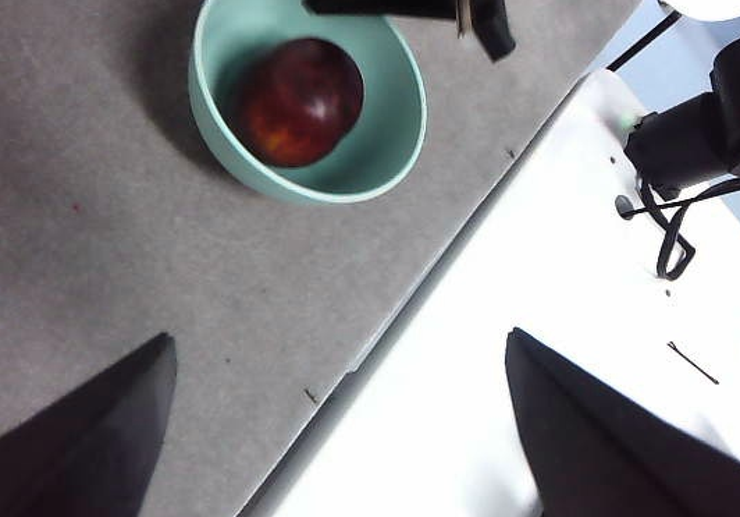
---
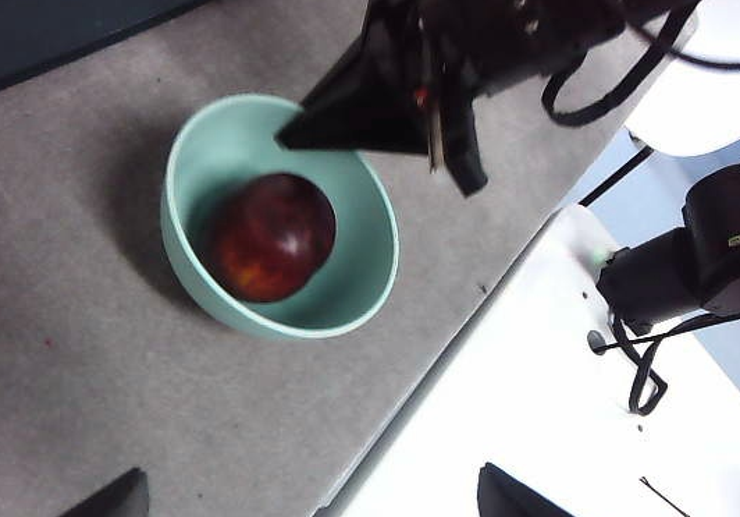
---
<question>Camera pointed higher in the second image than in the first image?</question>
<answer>yes</answer>
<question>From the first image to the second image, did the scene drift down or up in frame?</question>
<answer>down</answer>
